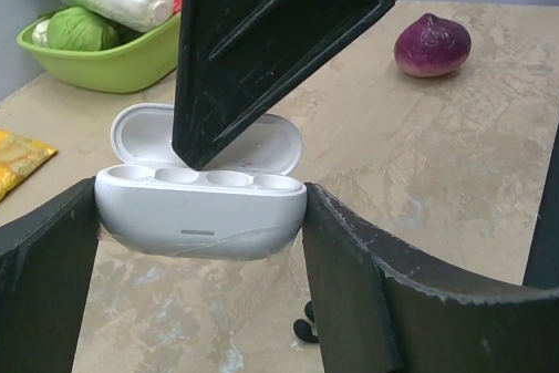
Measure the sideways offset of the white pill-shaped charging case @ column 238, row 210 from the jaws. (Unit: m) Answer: 0.012 m to the right
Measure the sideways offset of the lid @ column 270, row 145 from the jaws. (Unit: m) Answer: 0.024 m to the right
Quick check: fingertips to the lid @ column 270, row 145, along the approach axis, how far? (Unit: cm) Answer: 1.6 cm
